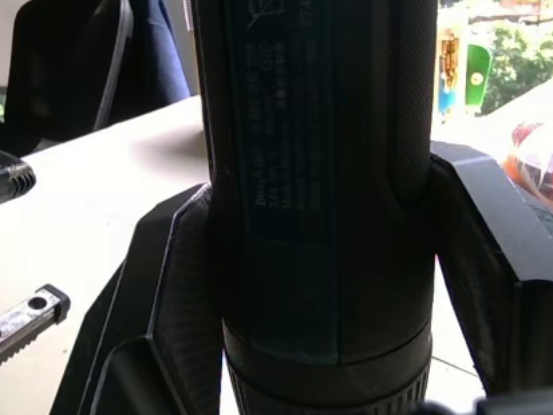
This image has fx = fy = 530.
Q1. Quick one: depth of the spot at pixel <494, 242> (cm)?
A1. It's about 6.3 cm away.

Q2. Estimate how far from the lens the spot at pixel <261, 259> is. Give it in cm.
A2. Its depth is about 7.8 cm.

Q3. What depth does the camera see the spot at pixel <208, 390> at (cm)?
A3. The camera is 8.2 cm from the spot at pixel <208, 390>.

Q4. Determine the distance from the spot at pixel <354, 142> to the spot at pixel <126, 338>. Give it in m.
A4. approx 0.037 m

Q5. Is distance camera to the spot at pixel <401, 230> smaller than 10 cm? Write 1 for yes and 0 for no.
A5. 1

